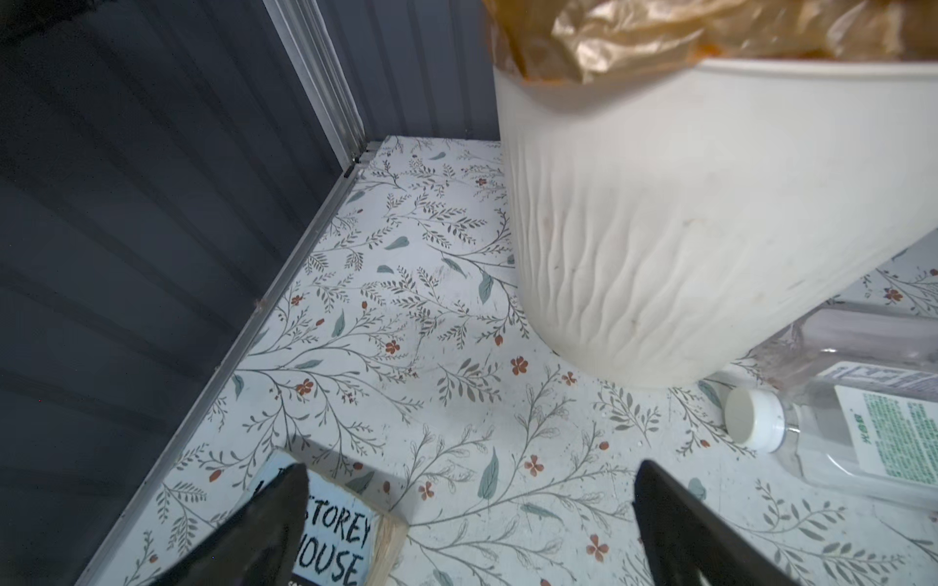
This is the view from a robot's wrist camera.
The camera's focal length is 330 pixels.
Prompt: How far is the bin at [685, 228] laterally from where the fingertips are? Measure in centimeters.
Response: Right by 8.8 cm.

Prompt: To line the hand up with the book at [335, 537], how far left or right, and how far up or down? Measure in centimeters.
Response: Left by 9.2 cm and down by 15.5 cm.

Prompt: Measured only along the gripper's pointing direction, how far away from the fingertips is the book at [335, 537]? Measure in centimeters.
Response: Approx. 6.8 cm.

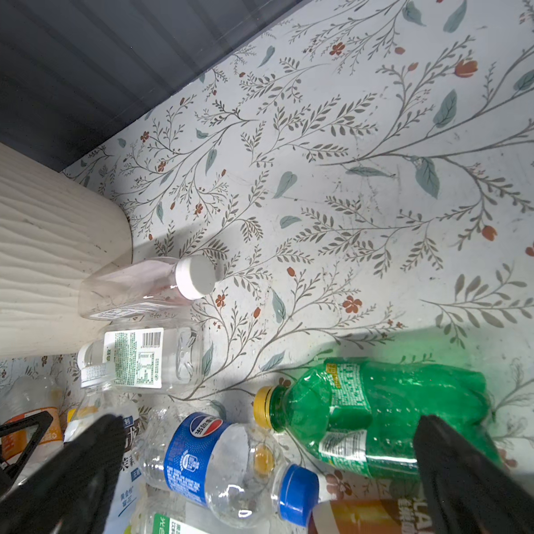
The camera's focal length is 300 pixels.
Prompt: How far is the green bottle laterally from where the fingertips are? Measure in centimeters.
Response: Right by 7.1 cm.

Prompt: Measured only along the gripper's pointing direction, how far away from the fingertips is the green bottle? Measure in centimeters.
Response: Approx. 6.4 cm.

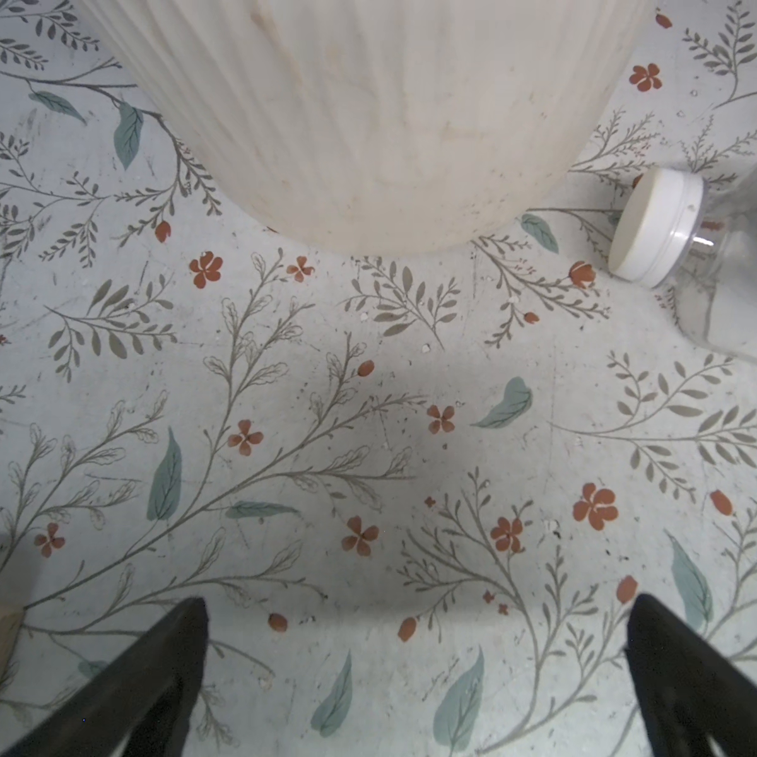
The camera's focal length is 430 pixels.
Prompt: How far is the white cap at [652, 228] laterally from where the fingertips are? Measure in centimeters.
Response: Right by 8.5 cm.

Prompt: Measured only along the gripper's pointing direction, how far away from the fingertips is the white cap at [652, 228]? Measure in centimeters.
Response: Approx. 9.6 cm.

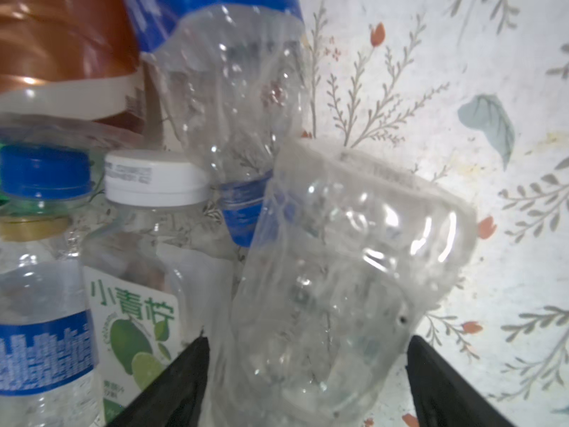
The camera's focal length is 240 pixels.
Prompt: How far is the lime-label bottle at [139, 314] laterally from where the fingertips are? Measure in centimeters.
Response: Left by 7.3 cm.

Prompt: Measured only along the gripper's pointing direction, how far away from the fingertips is the blue-capped bottle at [35, 333]? Measure in centimeters.
Response: Approx. 1.6 cm.

